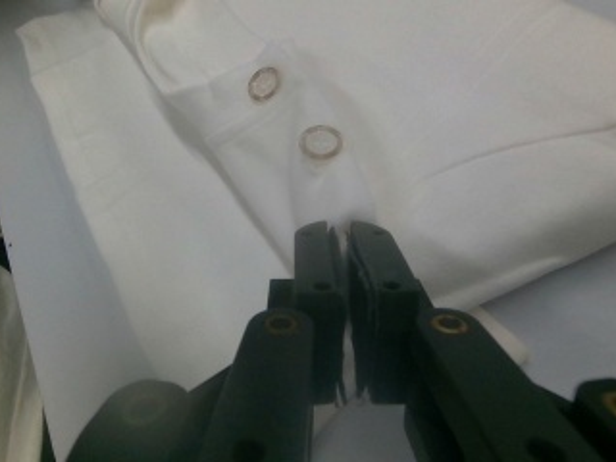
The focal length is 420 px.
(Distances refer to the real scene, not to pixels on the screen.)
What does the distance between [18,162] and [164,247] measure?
114 millimetres

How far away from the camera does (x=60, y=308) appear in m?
0.158

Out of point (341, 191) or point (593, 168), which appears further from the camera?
point (341, 191)

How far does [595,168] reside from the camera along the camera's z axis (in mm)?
91

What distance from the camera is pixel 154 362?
136mm

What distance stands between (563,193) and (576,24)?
0.094m

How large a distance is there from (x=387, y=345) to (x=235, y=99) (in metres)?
0.123

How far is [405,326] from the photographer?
7.5 cm

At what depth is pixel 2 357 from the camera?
23.8cm

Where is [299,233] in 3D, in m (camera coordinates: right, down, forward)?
(-0.002, 0.001, 0.100)

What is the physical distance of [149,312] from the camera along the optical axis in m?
0.145

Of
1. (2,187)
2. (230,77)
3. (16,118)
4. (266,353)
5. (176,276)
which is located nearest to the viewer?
(266,353)

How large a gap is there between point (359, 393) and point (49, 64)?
0.257 m

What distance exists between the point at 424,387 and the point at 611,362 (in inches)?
2.63

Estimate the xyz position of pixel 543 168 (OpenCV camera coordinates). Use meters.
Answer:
(0.054, -0.014, 0.096)

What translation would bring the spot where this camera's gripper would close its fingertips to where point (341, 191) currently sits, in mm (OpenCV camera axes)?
(2, -17, 7)

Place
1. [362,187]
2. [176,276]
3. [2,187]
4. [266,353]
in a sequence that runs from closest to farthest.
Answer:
[266,353] → [362,187] → [176,276] → [2,187]

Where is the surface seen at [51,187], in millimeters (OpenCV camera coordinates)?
(-120, -20, 192)

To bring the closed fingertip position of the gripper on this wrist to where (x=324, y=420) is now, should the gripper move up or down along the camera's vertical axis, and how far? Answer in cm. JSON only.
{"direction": "down", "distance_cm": 4.6}

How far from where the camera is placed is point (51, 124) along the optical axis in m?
0.212

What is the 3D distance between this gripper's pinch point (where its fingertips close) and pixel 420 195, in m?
0.028

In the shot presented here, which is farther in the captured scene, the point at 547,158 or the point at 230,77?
the point at 230,77

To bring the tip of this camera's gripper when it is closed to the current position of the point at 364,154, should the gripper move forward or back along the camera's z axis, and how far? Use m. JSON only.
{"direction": "forward", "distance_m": 0.026}

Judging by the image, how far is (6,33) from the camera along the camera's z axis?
0.278m

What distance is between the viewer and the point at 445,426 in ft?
0.202

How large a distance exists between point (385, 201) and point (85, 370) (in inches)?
4.59

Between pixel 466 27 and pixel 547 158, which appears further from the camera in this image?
pixel 466 27
